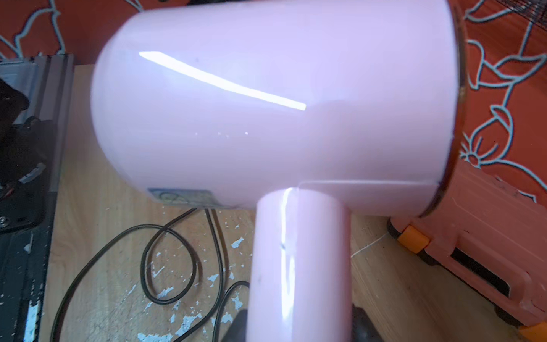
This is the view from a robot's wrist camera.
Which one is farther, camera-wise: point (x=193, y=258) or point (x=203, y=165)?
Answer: point (x=193, y=258)
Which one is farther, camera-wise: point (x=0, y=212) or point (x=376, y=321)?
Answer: point (x=0, y=212)
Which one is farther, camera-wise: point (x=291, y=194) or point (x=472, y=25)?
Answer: point (x=472, y=25)
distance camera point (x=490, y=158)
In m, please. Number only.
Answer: 0.472
